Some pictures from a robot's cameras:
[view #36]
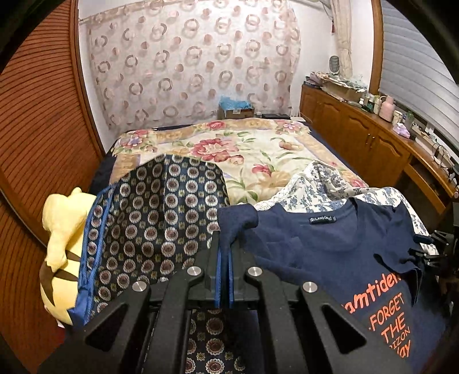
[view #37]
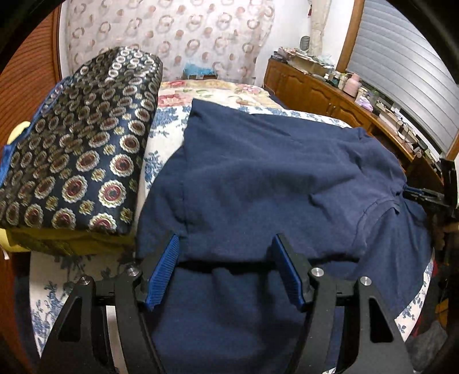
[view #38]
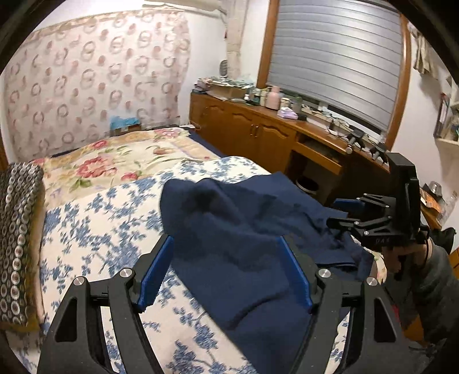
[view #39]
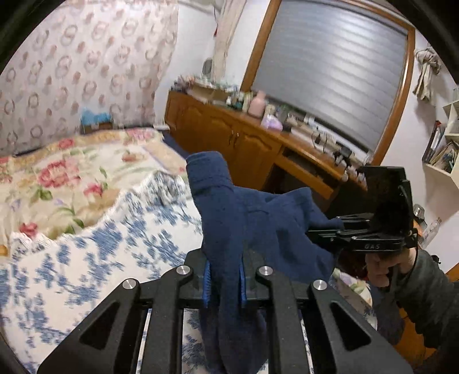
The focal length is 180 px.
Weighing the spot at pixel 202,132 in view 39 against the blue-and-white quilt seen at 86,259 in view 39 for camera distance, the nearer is the blue-and-white quilt seen at 86,259 in view 39.
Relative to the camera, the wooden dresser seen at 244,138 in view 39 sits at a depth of 127 cm.
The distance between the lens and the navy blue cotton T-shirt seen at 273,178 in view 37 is 15 cm.
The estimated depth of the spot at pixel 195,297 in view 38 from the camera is 18 cm.
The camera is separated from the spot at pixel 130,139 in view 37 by 10 cm.
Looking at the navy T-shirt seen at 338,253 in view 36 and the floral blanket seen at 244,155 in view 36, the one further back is the floral blanket.
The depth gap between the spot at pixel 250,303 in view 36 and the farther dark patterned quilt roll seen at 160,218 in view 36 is 12 cm.
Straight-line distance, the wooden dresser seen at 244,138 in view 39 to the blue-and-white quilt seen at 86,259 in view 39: 125 cm.
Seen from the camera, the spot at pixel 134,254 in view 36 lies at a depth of 16 cm.
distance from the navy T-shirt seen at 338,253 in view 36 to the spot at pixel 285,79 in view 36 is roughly 194 cm
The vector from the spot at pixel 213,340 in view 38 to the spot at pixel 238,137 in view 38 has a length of 159 cm.
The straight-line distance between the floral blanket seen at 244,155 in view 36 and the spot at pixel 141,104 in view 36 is 136 cm.
